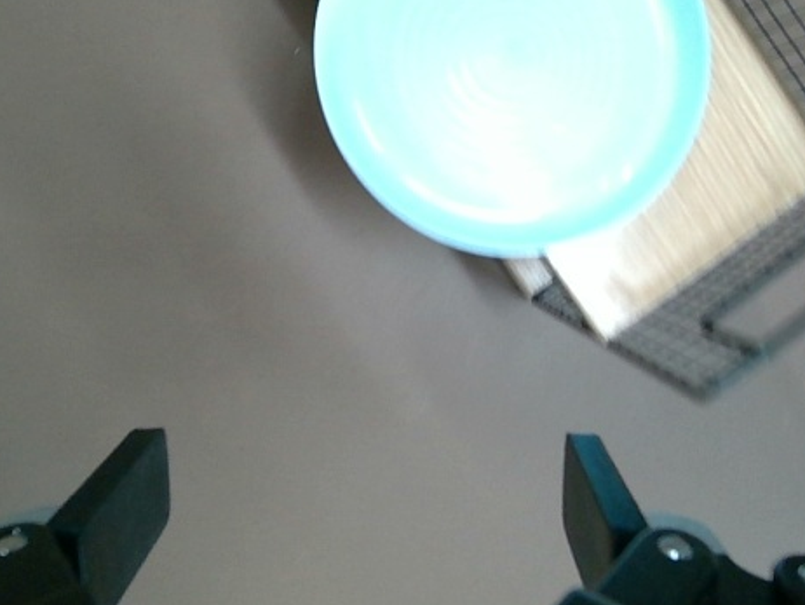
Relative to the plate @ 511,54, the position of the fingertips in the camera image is lower.
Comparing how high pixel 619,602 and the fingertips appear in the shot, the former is lower.
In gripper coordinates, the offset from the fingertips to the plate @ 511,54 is 5 centimetres to the right, 11 centimetres up and 15 centimetres forward.
